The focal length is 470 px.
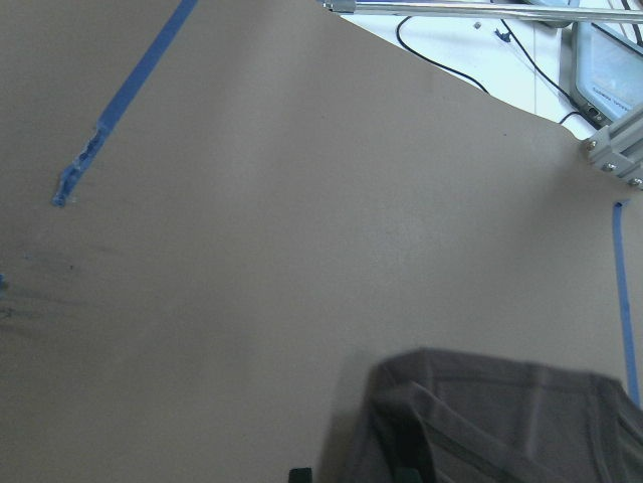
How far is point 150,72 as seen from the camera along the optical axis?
30.4 centimetres

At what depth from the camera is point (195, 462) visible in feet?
0.718

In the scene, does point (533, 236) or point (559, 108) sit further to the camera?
point (559, 108)

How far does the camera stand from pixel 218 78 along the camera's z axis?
32.3 cm

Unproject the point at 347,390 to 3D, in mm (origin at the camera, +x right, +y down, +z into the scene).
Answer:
(14, 81, 260)

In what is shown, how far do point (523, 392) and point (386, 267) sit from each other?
0.390ft

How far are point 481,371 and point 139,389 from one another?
0.201 m

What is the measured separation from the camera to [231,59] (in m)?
0.334

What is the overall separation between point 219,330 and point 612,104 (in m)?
0.669

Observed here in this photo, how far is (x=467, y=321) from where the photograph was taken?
0.309 m

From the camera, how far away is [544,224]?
1.242 ft

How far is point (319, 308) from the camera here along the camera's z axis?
27.6 centimetres

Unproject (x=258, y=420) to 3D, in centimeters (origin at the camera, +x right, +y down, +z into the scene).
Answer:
(-3.2, 8.9, 23.7)

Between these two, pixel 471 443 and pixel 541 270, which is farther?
pixel 541 270

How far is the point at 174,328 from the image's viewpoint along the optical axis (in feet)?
0.791

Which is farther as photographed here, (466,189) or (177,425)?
(466,189)

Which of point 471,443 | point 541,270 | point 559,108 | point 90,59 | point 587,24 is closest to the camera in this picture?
point 471,443

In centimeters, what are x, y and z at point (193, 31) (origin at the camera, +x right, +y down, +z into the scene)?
(-9.2, -15.1, 33.3)

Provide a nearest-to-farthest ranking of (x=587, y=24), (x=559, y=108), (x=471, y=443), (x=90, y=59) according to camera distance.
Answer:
(x=471, y=443) < (x=90, y=59) < (x=559, y=108) < (x=587, y=24)

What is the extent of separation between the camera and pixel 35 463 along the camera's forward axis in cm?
19.7

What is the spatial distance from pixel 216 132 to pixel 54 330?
0.151 metres

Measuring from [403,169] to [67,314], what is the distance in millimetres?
239

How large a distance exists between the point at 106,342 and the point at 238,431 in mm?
78
